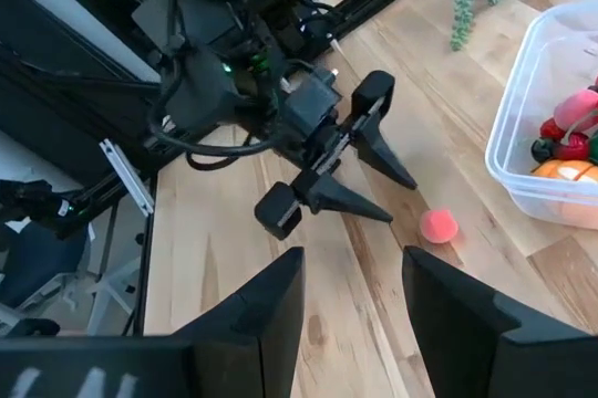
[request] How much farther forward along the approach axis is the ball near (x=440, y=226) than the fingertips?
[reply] Looks like 7.7 in.
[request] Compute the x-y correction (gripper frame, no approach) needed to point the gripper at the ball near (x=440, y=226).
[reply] It's 3.6 in to the right and 3.1 in down in the gripper's frame.
